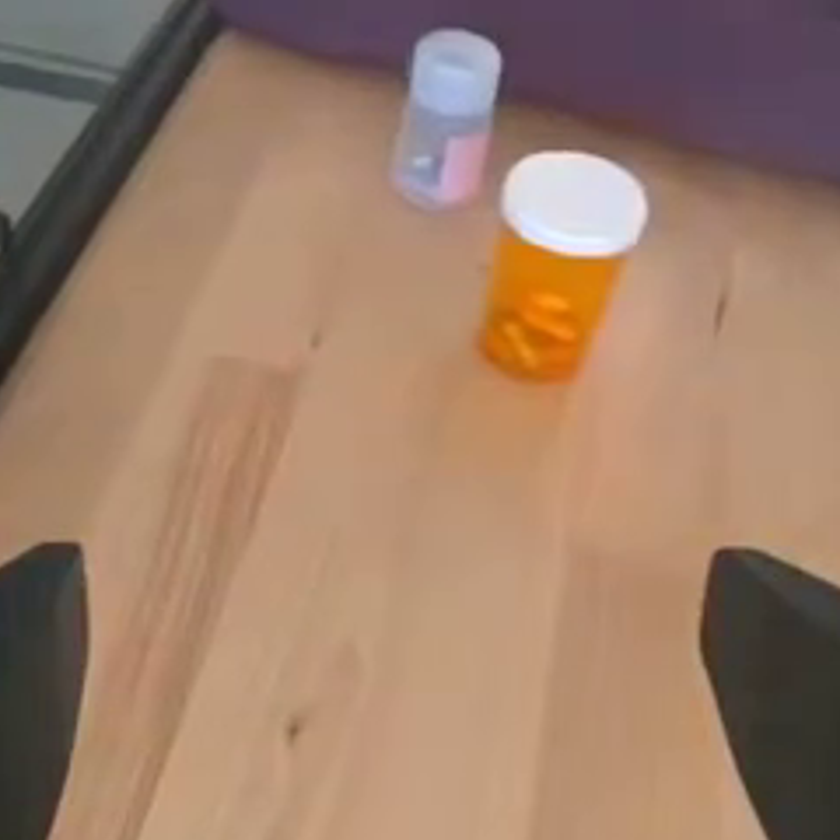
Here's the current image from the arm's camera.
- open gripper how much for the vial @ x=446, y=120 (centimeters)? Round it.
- 3 centimeters
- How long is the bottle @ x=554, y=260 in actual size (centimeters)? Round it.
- 8 centimeters
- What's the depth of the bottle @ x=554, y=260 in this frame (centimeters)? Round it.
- 35 centimeters
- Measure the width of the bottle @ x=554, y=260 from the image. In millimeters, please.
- 39 millimeters
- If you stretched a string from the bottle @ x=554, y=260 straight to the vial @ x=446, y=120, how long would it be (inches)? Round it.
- 4 inches
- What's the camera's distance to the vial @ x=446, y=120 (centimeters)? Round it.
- 42 centimeters
